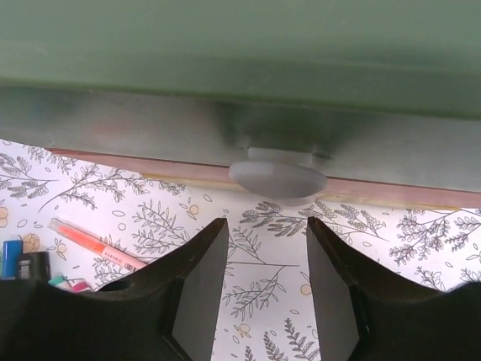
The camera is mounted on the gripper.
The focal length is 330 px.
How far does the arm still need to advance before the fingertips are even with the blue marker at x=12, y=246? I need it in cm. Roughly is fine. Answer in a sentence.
Depth-wise, along the approach, the blue marker at x=12, y=246 lies in front of the fingers by 5 centimeters.

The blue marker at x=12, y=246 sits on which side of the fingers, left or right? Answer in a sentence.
The lateral correction needed for the blue marker at x=12, y=246 is to the left.

